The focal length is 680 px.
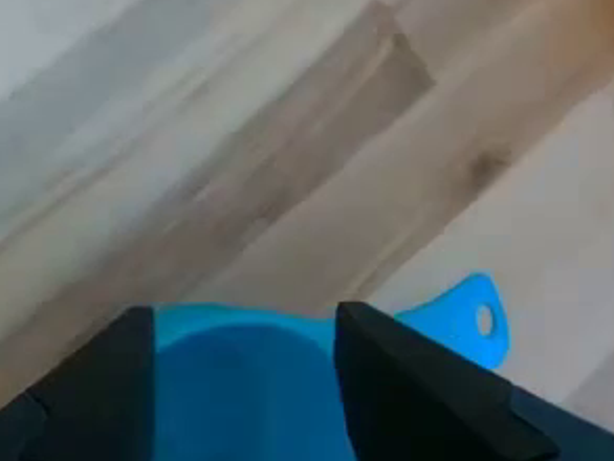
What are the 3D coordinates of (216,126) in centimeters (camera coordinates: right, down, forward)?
(-3.1, -3.5, 23.0)

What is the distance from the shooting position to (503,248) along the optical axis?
0.915 feet

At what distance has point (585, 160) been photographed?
29.3 cm

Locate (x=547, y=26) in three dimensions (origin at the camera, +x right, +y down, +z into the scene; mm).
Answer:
(92, -80, 284)

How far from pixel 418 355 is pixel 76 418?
0.142ft

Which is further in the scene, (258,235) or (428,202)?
(428,202)

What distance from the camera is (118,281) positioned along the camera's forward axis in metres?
0.218

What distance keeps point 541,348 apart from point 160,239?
15.9 centimetres

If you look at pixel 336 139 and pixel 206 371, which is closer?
pixel 206 371

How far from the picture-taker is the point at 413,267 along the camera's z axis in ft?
0.863

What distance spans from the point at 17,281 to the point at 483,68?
0.188 meters

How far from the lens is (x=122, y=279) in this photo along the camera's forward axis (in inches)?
8.59

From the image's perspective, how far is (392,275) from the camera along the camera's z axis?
0.852ft

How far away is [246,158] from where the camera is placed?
0.770 feet

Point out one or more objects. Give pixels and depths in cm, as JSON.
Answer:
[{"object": "light blue cup", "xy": [239, 430], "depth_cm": 21.2}]

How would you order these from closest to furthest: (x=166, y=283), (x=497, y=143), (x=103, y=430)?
(x=103, y=430) < (x=166, y=283) < (x=497, y=143)

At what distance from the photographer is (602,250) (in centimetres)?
29.8

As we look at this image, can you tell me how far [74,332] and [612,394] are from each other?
22.0 centimetres
